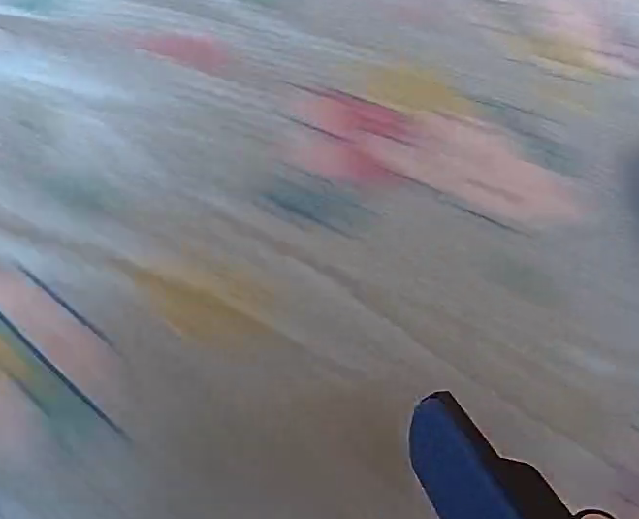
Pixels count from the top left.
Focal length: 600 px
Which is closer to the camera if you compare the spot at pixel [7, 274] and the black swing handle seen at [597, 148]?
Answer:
black swing handle not found
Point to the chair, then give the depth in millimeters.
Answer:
not in view
